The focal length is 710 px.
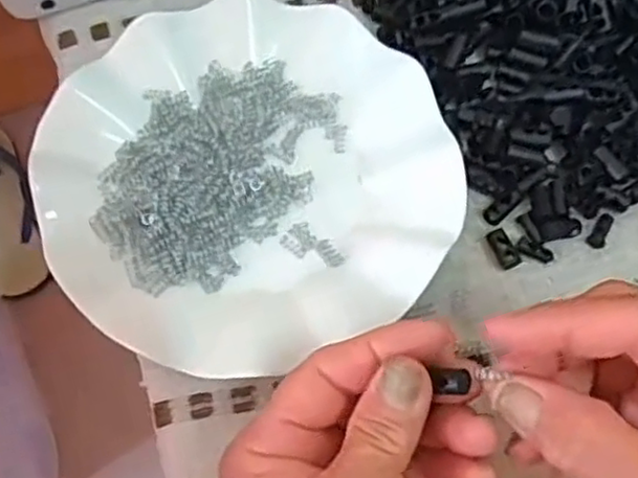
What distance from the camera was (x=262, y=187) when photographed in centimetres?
33.0

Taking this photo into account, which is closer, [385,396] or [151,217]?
[385,396]

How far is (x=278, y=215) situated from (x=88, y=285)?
9.0 cm

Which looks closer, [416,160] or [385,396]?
[385,396]

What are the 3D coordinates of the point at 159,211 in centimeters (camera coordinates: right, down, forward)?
(-7.2, -1.2, 31.8)

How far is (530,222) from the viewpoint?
33.0cm

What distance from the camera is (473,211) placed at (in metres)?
0.34

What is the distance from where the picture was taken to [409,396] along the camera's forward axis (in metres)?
0.23

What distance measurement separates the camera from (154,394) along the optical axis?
304 mm

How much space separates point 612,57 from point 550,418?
213mm

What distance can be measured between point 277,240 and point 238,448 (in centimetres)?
10.9

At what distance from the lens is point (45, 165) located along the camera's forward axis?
31.5cm

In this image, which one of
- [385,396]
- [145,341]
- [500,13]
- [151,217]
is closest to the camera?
[385,396]

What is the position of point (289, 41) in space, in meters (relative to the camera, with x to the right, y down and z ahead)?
(-0.015, -0.097, 0.354)

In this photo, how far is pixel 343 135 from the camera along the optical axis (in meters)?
0.34

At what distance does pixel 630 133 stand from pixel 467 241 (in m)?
0.09

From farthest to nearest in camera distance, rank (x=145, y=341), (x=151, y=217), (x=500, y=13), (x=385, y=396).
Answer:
(x=500, y=13), (x=151, y=217), (x=145, y=341), (x=385, y=396)

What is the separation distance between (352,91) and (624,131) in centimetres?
12.9

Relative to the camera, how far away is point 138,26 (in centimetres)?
34.4

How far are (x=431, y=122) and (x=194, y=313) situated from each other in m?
0.14

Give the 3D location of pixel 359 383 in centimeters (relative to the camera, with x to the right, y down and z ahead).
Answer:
(1.4, 5.1, 24.5)

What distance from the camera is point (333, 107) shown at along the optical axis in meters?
0.35

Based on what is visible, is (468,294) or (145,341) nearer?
(145,341)
